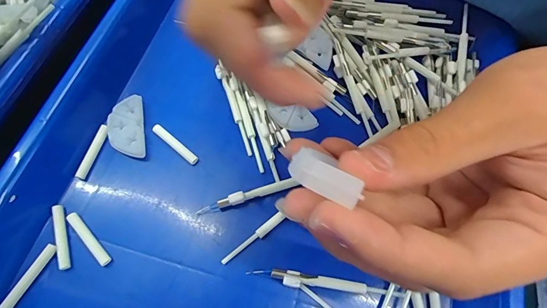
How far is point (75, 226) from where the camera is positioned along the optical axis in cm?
17.5

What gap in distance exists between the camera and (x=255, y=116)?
7.99 inches

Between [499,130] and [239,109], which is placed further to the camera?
[239,109]

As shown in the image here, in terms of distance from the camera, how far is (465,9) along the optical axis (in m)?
0.219

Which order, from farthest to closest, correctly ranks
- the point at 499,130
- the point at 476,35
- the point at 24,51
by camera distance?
the point at 476,35, the point at 24,51, the point at 499,130

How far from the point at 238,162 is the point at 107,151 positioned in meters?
0.078

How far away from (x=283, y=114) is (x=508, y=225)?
0.422 feet

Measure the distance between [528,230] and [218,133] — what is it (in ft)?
0.506

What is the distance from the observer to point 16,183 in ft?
0.537

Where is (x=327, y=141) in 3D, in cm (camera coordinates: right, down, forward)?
(2.3, -0.5, 14.3)

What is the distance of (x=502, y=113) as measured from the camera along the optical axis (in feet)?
0.343

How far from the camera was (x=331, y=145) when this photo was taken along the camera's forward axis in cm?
14.2

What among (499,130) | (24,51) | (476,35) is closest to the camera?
(499,130)

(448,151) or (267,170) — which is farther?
(267,170)

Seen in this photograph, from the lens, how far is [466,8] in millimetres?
218

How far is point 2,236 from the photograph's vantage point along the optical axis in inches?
6.31

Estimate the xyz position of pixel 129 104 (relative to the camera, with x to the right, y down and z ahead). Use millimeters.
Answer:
(-87, -30, 201)

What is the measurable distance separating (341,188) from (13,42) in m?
0.196

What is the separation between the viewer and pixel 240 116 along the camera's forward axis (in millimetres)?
204

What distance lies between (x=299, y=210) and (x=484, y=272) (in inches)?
2.16

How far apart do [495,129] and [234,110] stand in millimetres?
139

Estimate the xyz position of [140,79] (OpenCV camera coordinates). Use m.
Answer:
(-0.086, -0.048, 0.216)

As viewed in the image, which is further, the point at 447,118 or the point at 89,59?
the point at 89,59
